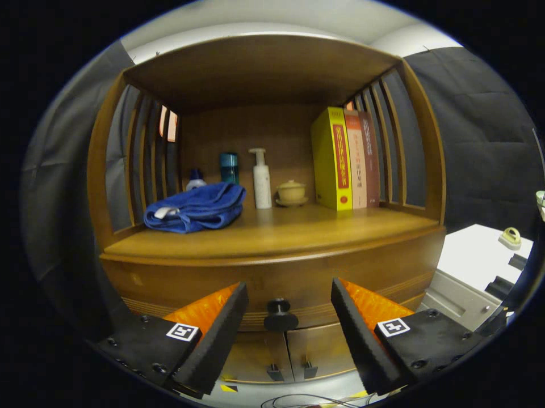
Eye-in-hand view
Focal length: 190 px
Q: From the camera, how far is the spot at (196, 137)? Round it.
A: 0.53 m from the camera.
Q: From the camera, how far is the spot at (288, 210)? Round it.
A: 0.46 m from the camera.
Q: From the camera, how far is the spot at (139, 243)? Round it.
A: 0.24 m from the camera.
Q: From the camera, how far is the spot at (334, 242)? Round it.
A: 0.21 m from the camera.
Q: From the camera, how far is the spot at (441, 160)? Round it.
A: 0.20 m from the camera.
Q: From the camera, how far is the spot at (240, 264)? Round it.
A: 0.20 m from the camera.
